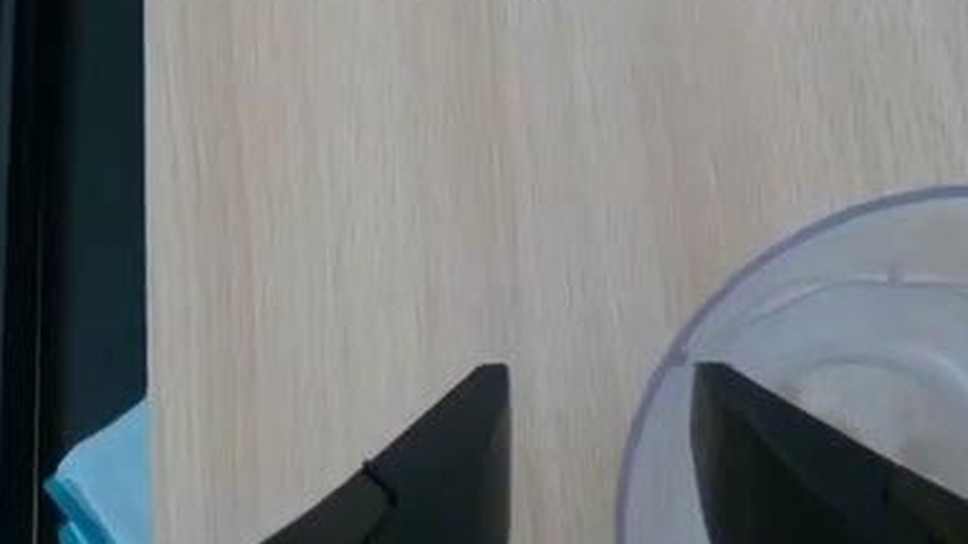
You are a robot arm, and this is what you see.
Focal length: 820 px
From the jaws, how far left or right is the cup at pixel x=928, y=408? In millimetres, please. Right: 66mm.
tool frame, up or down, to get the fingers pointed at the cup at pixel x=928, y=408 Down.
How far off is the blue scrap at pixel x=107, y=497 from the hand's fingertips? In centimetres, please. 28.2cm.
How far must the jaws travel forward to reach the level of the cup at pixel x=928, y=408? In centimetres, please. 4.0cm.
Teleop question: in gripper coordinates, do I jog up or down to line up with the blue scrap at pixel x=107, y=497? Down.
